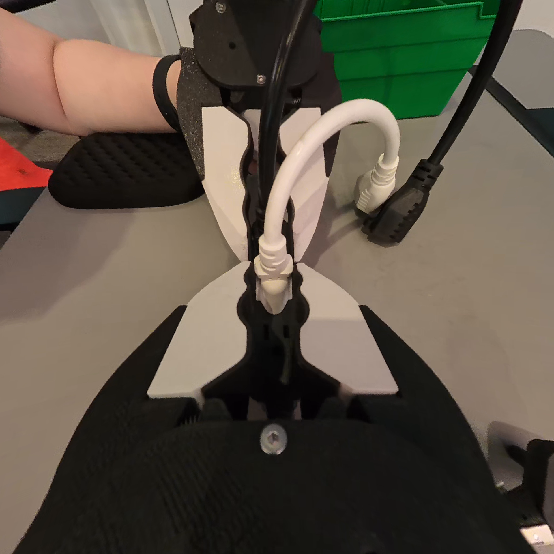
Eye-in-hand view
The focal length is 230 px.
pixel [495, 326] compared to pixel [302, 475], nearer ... Pixel [302, 475]
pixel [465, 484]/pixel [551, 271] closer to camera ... Pixel [465, 484]
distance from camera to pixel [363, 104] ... 10.1cm
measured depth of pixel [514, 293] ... 18.1cm
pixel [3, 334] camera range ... 18.5cm
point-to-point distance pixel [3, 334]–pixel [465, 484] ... 29.1cm
